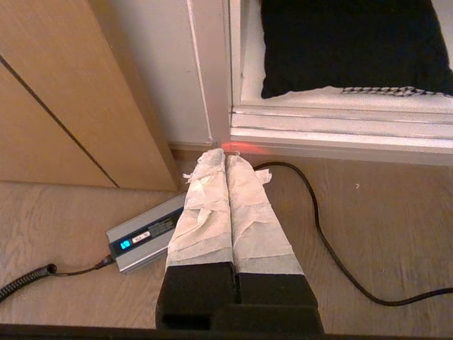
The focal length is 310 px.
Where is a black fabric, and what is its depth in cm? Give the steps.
Location: (353, 44)
Edges: (266, 49), (446, 49)
Size in pixels = 446 - 266 = 180 px
Real size: about 40.3 cm
Depth = focal length * real size / size in pixels = 310 * 40.3 / 180 = 69.4 cm
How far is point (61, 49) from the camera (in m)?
0.38
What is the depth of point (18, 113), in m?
0.52
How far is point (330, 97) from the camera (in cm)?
77.4
